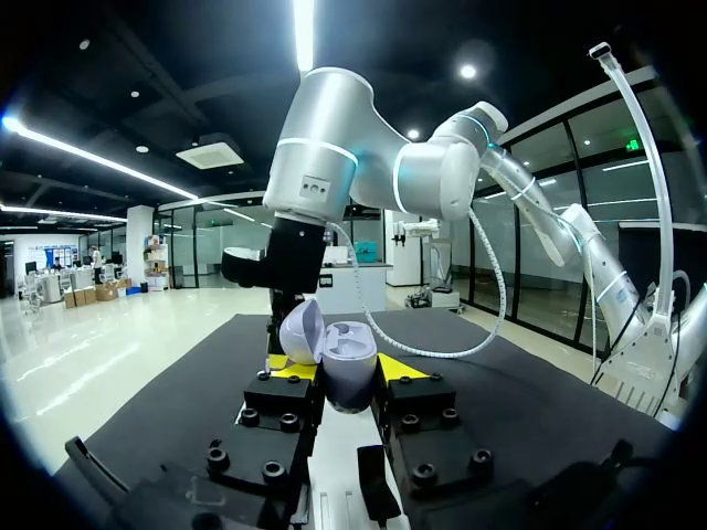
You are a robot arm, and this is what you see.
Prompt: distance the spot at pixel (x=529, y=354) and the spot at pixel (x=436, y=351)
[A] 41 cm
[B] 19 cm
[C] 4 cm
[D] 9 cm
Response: B

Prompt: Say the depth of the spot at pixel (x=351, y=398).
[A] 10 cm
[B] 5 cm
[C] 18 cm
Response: A

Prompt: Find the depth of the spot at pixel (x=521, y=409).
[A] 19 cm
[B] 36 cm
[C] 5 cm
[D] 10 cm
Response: A

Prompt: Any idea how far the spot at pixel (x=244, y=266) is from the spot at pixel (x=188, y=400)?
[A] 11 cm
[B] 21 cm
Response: B

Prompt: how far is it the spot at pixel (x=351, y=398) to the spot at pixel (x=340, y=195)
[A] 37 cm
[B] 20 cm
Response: B

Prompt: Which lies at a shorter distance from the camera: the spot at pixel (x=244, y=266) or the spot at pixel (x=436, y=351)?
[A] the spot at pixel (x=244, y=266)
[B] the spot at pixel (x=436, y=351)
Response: A

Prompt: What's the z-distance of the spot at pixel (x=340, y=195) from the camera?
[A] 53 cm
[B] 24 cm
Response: B

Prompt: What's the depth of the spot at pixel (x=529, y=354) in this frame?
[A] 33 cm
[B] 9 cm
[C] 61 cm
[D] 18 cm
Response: A

